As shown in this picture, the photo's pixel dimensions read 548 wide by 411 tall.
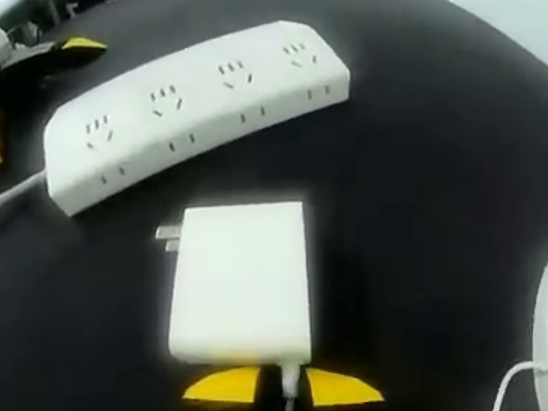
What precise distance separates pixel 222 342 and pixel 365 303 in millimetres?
65

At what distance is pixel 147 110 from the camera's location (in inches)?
6.79

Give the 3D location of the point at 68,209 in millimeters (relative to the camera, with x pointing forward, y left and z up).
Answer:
(166, 126, 0)

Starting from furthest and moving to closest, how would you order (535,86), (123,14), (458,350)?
(123,14) → (535,86) → (458,350)

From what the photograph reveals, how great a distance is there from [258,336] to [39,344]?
130 mm

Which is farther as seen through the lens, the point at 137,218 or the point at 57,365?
the point at 137,218

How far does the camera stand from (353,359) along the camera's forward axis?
0.12 m

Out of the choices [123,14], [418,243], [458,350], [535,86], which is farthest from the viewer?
[123,14]

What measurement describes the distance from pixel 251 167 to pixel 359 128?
7.4 centimetres

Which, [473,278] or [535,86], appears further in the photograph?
[535,86]

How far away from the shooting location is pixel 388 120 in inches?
7.75

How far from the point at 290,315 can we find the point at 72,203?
14.7 cm

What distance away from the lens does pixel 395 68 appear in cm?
23.5

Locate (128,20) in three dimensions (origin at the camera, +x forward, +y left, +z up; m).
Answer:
(0.370, 0.212, 0.272)

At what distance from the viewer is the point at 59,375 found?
0.12 meters

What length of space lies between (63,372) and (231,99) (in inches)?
6.96

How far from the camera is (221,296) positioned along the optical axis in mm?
111

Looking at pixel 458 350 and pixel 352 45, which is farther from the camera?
pixel 352 45

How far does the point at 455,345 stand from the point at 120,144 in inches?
7.89

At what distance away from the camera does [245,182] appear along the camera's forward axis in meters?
0.17

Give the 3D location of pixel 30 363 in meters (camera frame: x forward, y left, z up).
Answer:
(0.120, 0.136, -0.084)

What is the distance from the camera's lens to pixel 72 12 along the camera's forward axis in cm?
91.1

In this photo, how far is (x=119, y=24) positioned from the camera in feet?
1.20
